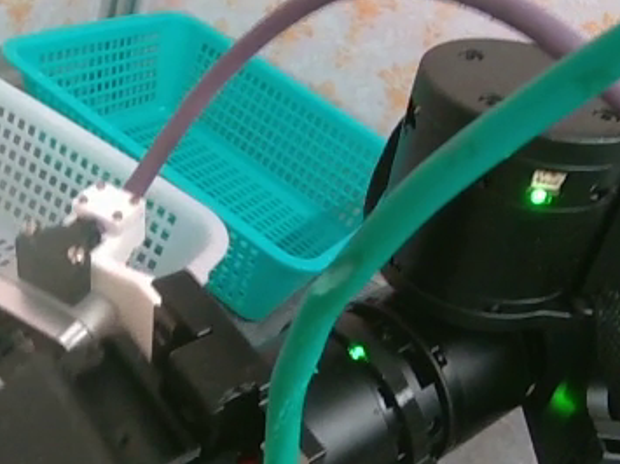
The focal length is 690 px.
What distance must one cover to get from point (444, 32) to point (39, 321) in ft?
1.851

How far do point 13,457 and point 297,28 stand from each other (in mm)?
650

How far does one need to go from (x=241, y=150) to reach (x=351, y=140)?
0.435 ft

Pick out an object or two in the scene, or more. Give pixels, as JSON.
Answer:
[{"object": "green cable", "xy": [310, 363]}]

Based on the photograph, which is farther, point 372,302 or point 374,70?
point 374,70

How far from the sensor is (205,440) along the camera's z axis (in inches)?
5.75

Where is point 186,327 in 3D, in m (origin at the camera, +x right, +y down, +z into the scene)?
(-0.029, 0.022, 0.157)

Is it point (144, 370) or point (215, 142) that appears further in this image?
point (215, 142)

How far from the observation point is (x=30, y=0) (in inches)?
27.24

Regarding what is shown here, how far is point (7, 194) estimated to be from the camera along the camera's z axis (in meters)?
0.548

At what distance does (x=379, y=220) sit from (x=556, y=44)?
9.1 centimetres

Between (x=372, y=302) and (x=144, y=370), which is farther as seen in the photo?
(x=372, y=302)

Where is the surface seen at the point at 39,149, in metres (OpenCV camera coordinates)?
(-0.213, -0.065, 0.529)

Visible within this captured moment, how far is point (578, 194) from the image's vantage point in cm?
16.1

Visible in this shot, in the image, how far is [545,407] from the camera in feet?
0.709

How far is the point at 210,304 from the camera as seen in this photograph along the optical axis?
0.162m

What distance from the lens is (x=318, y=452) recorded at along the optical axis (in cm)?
14.3

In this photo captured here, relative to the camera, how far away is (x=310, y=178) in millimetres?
742
